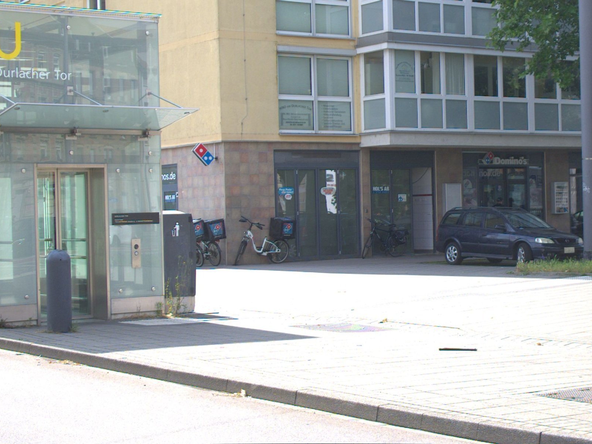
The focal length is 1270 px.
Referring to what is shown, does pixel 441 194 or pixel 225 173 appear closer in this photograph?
pixel 225 173

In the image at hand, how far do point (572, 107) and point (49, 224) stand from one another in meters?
24.7

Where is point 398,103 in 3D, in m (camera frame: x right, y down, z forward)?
(2.83, -3.26, 34.97)

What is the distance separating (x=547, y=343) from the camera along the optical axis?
14.6 m

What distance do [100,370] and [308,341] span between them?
2.89m

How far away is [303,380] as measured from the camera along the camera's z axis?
1137 centimetres

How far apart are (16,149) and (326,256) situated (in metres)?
19.0

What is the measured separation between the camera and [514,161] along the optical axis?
3893 cm

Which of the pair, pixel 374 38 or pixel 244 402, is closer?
pixel 244 402

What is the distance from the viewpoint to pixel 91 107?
57.4ft

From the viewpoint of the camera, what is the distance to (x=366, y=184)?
36127mm

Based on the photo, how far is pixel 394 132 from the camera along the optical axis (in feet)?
115

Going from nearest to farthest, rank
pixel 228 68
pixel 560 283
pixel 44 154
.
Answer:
pixel 44 154, pixel 560 283, pixel 228 68

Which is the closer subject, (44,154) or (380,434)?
(380,434)

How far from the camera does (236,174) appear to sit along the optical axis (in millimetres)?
33679

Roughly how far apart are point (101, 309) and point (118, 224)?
128 cm

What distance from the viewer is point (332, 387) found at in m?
10.8

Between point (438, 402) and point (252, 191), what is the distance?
953 inches

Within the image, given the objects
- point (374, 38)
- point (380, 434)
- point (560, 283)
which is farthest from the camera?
point (374, 38)

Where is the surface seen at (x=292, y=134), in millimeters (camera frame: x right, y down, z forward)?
(-82, -2365, 34642)

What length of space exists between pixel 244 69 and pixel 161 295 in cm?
1641

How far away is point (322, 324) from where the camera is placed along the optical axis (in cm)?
1744

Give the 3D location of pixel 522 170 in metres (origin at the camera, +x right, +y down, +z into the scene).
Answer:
(7.59, -1.74, 42.45)
